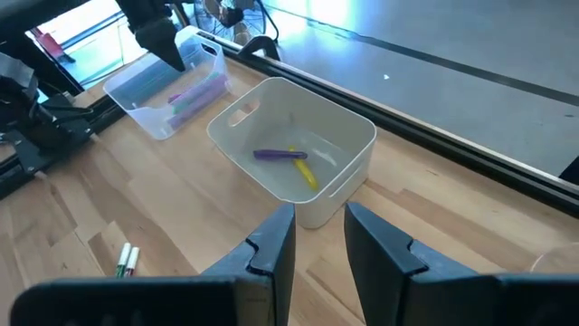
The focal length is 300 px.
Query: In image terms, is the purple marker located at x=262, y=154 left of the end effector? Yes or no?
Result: yes
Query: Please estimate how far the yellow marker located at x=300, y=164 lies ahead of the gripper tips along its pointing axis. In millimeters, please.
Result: 292 millimeters forward.
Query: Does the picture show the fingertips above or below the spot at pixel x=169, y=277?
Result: The fingertips appear above the spot at pixel x=169, y=277 in the picture.
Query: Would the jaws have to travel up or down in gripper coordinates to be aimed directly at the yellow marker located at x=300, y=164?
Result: Go down.
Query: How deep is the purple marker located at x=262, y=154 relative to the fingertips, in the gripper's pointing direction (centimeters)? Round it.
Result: Still 32 centimeters.
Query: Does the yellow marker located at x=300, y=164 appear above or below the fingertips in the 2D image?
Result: In the 2D image, the yellow marker located at x=300, y=164 is above the fingertips.
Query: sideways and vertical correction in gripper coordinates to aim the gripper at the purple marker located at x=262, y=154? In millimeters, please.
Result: It's 60 millimeters left and 87 millimeters down.
